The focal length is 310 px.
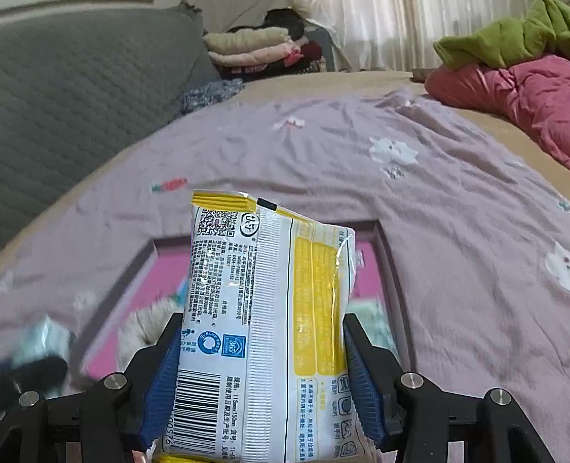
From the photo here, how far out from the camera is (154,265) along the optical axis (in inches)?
15.47

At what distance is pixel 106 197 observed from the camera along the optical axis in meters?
0.585

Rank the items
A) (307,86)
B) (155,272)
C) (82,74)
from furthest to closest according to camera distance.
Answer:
(307,86) → (82,74) → (155,272)

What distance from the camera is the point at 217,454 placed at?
0.079m

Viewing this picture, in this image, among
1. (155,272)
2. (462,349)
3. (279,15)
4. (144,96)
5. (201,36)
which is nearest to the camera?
(462,349)

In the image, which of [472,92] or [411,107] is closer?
[411,107]

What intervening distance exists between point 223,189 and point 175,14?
4.711 feet

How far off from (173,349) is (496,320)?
280 millimetres

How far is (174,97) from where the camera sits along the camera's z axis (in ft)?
4.074

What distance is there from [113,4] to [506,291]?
180.6 cm

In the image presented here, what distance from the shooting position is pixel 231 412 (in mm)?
87

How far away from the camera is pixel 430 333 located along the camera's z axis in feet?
0.797

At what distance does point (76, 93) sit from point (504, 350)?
110.2 centimetres

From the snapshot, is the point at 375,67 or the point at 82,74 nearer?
the point at 82,74

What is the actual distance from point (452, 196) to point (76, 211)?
68.5 centimetres

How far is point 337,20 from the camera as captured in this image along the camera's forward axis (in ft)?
7.243

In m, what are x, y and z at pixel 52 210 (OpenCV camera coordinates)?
(-0.557, -0.054, 0.601)

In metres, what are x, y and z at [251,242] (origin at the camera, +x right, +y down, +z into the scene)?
(-0.013, 0.004, 0.122)

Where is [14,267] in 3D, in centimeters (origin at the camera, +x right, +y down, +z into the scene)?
(-47.2, 6.0, 39.4)

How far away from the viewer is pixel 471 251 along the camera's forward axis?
312mm

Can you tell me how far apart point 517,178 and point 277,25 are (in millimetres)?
2366

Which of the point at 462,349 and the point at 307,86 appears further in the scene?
the point at 307,86

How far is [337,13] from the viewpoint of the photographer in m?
2.167
